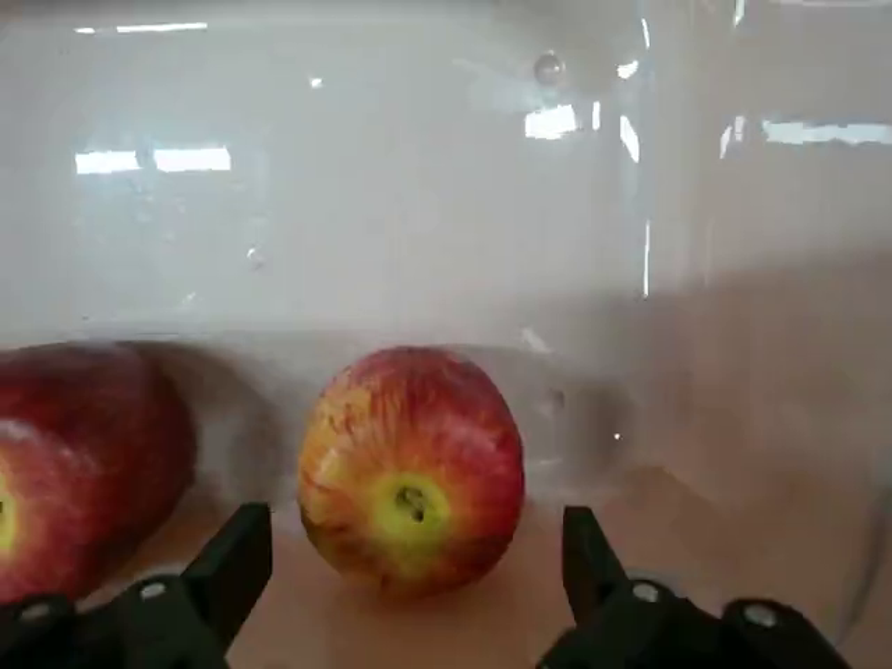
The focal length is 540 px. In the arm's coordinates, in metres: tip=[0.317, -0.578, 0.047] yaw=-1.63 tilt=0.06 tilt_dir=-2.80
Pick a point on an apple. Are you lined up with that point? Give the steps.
Apple: at (410, 463)
Spot straight below the gripper: (419, 517)
Gap right in the picture ≈ -0.001 m
Gap up in the picture ≈ 0.024 m
Picture right, in the arm's axes = (cos(yaw), sin(yaw)) = (cos(-1.63), sin(-1.63)) = (-0.059, -0.998)
Picture up, in the arm's axes = (-sin(yaw), cos(yaw)) = (0.998, -0.059)
Move = gap right × picture right + gap up × picture up = -0.001 × (-0.059, -0.998) + 0.024 × (0.998, -0.059) = (0.024, 0.000) m
New position = tip + move = (0.317, -0.578) + (0.024, 0.000) = (0.341, -0.578) m
Length of the move = √(0.024² + 0.000²) = 0.024 m
Lined up (within 0.02 m)? 0.024 ≥ 0.02, so no
